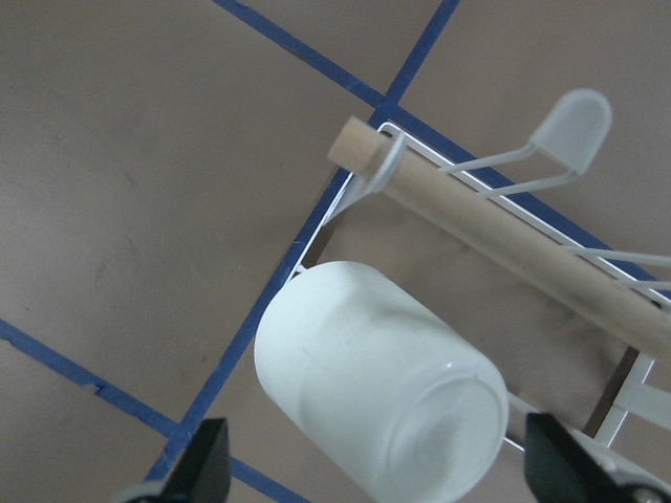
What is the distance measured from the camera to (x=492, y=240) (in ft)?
0.454

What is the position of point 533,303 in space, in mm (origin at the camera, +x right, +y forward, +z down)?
(125, 313, 33)

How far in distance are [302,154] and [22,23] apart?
7.21 inches

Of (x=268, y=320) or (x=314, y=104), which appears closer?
(x=268, y=320)

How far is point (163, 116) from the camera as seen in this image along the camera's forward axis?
29.4 centimetres

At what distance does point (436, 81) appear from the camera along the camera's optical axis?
311mm

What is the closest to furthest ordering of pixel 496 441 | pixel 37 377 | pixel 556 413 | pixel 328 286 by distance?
pixel 496 441, pixel 328 286, pixel 37 377, pixel 556 413

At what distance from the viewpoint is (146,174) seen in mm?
293

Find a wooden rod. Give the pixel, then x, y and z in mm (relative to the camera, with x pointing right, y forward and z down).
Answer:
(503,241), at (47, 138, -3)

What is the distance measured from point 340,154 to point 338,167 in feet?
0.566

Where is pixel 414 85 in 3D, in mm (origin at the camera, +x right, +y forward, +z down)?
(49, 309, -105)

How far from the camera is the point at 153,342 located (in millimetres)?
291

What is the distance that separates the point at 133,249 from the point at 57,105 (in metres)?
0.097

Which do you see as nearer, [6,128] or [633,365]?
[6,128]

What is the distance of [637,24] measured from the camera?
1.066 feet

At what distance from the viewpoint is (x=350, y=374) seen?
156mm

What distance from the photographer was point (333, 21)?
305 millimetres

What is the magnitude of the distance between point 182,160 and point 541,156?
0.226 m
